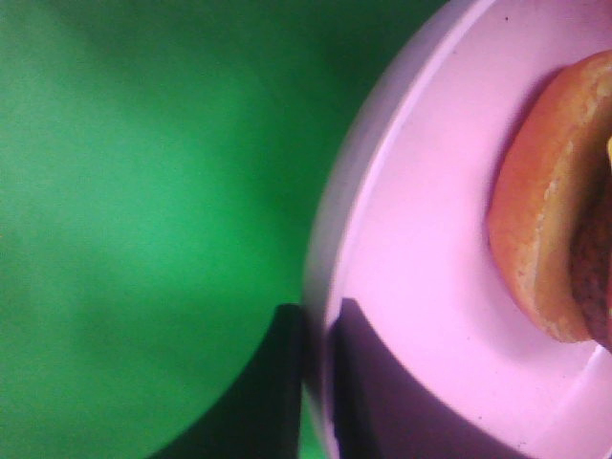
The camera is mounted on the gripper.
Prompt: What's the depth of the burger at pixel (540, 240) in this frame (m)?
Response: 0.14 meters.

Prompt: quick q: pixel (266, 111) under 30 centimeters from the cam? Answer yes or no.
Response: Yes.

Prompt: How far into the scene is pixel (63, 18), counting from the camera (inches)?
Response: 6 inches.

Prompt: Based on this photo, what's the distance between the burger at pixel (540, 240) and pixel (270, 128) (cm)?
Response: 12 centimeters.

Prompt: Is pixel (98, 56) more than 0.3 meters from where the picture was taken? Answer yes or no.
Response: No.

